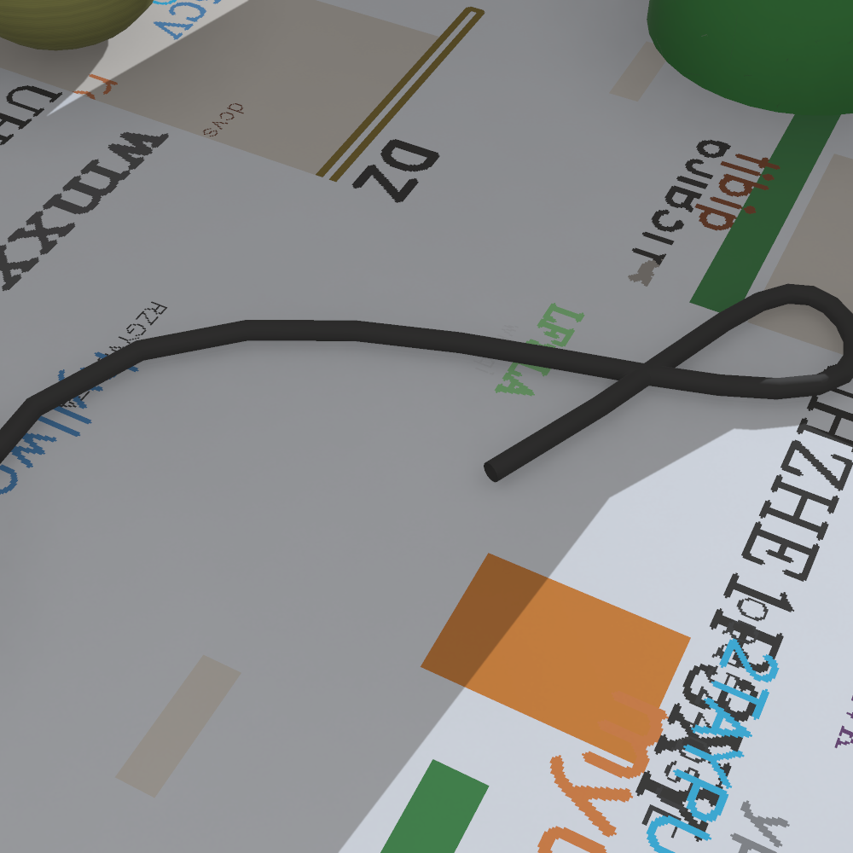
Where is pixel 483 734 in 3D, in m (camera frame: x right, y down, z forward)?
(0.011, 0.058, 0.256)

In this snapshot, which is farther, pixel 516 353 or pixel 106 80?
pixel 106 80

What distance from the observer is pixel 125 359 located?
31.4 centimetres

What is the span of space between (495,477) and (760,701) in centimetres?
7.4

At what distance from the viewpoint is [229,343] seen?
1.054 feet

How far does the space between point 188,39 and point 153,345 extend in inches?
5.23

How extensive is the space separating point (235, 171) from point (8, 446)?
0.354ft

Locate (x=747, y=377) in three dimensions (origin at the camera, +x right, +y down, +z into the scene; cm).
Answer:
(7.4, -1.1, 31.0)

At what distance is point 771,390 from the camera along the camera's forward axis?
12.14 inches

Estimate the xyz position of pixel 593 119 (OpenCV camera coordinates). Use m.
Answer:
(0.047, -0.086, 0.381)

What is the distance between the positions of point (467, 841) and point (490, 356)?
118 millimetres

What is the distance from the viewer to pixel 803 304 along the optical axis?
330 mm

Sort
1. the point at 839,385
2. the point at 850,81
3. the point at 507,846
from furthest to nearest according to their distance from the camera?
the point at 850,81
the point at 839,385
the point at 507,846

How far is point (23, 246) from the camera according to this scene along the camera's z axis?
0.346 m

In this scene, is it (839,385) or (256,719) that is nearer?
(256,719)

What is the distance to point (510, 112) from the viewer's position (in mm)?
383

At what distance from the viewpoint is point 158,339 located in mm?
317

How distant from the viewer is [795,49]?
0.367 meters

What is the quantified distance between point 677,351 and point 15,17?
0.204 m

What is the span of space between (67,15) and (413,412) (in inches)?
6.25

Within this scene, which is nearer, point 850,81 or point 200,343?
point 200,343

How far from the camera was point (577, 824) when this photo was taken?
0.244 m

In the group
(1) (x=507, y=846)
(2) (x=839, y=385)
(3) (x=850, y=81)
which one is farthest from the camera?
(3) (x=850, y=81)
